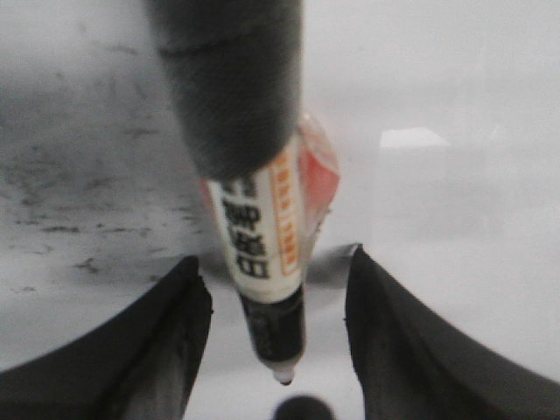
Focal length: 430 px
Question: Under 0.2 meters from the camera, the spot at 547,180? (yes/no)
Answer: yes

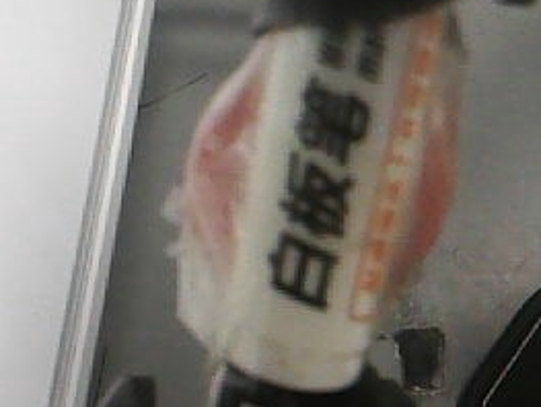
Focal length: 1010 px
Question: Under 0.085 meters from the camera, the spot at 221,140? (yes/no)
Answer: no

